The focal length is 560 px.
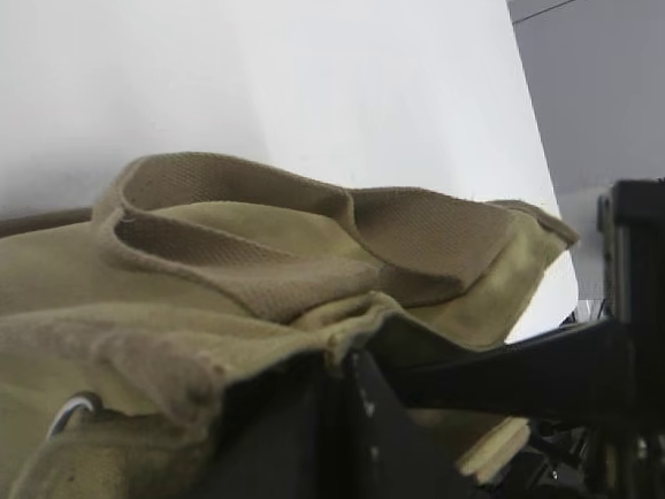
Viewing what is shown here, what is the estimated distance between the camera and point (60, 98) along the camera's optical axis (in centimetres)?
28.9

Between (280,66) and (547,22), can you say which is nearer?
(280,66)

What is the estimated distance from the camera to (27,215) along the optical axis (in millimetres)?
272

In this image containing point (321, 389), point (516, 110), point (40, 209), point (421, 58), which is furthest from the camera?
point (516, 110)

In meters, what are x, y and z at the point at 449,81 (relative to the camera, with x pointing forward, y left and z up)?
(0.538, -0.110, 0.160)

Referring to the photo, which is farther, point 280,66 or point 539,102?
point 539,102

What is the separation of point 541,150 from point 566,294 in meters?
0.17

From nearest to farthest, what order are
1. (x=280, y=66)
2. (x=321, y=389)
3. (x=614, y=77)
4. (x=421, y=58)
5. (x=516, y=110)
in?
(x=321, y=389) → (x=280, y=66) → (x=421, y=58) → (x=516, y=110) → (x=614, y=77)

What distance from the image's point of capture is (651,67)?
96.2cm

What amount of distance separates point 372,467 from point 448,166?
0.47m

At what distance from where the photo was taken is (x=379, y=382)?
10.1 cm

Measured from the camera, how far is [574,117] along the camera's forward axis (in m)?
1.07

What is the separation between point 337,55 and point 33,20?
21.9 centimetres

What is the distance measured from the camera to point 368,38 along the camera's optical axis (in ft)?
1.51

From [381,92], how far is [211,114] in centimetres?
17.1

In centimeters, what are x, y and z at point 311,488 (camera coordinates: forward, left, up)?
(7.4, 0.3, -3.1)

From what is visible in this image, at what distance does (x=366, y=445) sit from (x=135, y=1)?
0.32m

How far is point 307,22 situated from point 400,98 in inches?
4.34

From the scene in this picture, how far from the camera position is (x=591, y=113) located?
1.05 metres

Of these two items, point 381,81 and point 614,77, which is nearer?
point 381,81

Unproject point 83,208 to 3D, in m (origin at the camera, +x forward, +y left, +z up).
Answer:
(0.285, 0.126, 0.021)

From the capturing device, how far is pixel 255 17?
383mm

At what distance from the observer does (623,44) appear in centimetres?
97.1
